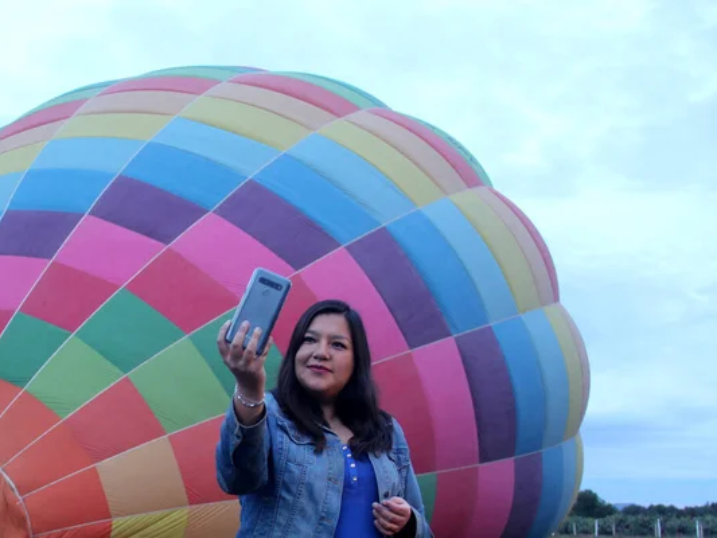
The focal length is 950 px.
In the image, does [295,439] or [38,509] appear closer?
[295,439]

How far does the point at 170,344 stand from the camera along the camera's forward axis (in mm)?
4781

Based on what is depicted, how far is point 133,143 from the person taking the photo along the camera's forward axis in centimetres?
574

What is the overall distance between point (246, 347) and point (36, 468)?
2.74m

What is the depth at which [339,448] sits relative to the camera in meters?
2.25

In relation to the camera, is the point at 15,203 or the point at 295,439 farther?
the point at 15,203

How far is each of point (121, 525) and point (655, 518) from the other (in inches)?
818

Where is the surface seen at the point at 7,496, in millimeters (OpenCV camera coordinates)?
(-1557, 1011, 4230)

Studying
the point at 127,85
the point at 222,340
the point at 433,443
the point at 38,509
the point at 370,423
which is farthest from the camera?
the point at 127,85

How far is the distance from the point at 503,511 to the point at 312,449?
4.21 m

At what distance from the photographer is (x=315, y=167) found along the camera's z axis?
18.8 feet

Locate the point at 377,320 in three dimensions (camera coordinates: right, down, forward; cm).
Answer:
(11, 29, 532)

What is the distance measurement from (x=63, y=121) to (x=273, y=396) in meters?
4.47

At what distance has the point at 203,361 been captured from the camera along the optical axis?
478 cm

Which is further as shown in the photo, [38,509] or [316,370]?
[38,509]

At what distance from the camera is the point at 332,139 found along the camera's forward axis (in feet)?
19.8

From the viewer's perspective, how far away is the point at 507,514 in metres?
6.20

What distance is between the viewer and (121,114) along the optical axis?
239 inches

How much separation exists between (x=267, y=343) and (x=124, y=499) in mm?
2724

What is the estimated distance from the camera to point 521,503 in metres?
6.29

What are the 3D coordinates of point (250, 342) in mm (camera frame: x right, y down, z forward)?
(-225, 153, 1985)

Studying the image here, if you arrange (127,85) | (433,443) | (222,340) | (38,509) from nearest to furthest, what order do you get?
(222,340) < (38,509) < (433,443) < (127,85)

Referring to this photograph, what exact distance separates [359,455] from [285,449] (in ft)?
0.64
